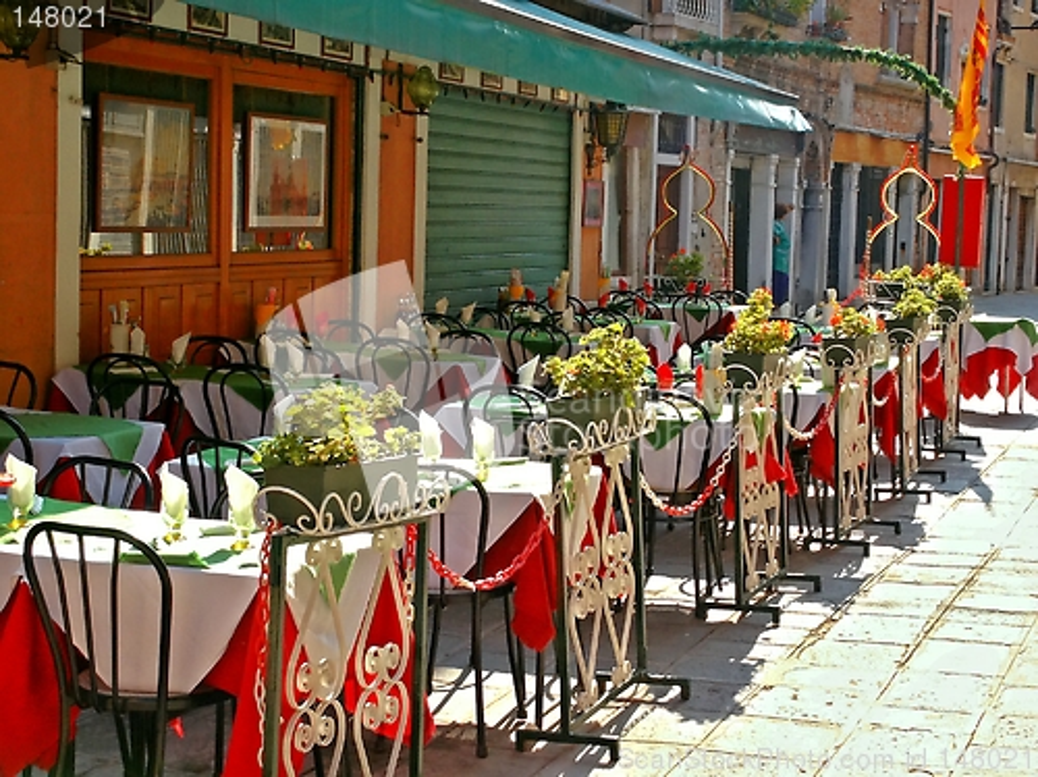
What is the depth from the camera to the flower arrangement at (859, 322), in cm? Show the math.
Opposite edges: (831, 321), (880, 325)
Real size across the view ≈ 27.3 cm
Size in the image = √((880 − 831)² + (325 − 321)²) = 49 px
Focal length ≈ 1720 px
Distance from the camera = focal length × real size ÷ size in the image = 1720 × 27.3 ÷ 49 = 958.3 cm
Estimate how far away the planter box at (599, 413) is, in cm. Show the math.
Opposite edges: (547, 415), (643, 405)
Real size across the view ≈ 32.7 cm
Size in the image = √((643 − 547)² + (415 − 405)²) = 97 px
Distance from the camera = focal length × real size ÷ size in the image = 1720 × 32.7 ÷ 97 = 579.8 cm
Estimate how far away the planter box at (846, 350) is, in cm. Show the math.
Opposite edges: (821, 345), (870, 344)
Real size across the view ≈ 26.5 cm
Size in the image = √((870 − 821)² + (345 − 344)²) = 49 px
Distance from the camera = focal length × real size ÷ size in the image = 1720 × 26.5 ÷ 49 = 930.2 cm
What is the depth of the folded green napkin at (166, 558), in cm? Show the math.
Opposite edges: (120, 556), (207, 561)
Real size across the view ≈ 22.6 cm
Size in the image = √((207 − 120)² + (561 − 556)²) = 87 px
Distance from the camera = focal length × real size ÷ size in the image = 1720 × 22.6 ÷ 87 = 446.8 cm
